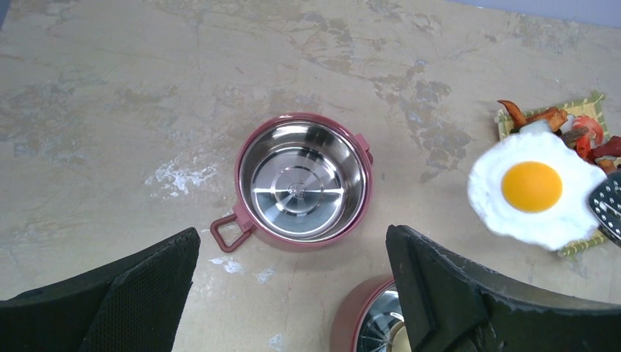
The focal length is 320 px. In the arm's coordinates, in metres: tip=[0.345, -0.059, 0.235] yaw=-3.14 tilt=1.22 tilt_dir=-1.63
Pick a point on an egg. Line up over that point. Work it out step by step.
Egg: at (533, 182)
Spot straight below the gripper: (273, 271)
Gap right in the image ≈ 0.184 m
Gap up in the image ≈ 0.053 m
Image right, in the arm's axes = (cos(yaw), sin(yaw)) = (cos(-3.14), sin(-3.14)) = (-1.000, -0.002)
Image up, in the arm's axes = (-sin(yaw), cos(yaw)) = (0.002, -1.000)
Move = gap right × image right + gap up × image up = 0.184 × (-1.000, -0.002) + 0.053 × (0.002, -1.000) = (-0.184, -0.053) m
Goal = tip + move = (0.345, -0.059) + (-0.184, -0.053) = (0.161, -0.112) m
Length of the move = √((-0.184)² + (-0.053)²) = 0.191 m
Already lined up (within 0.02 m)? 0.191 ≥ 0.02, so no
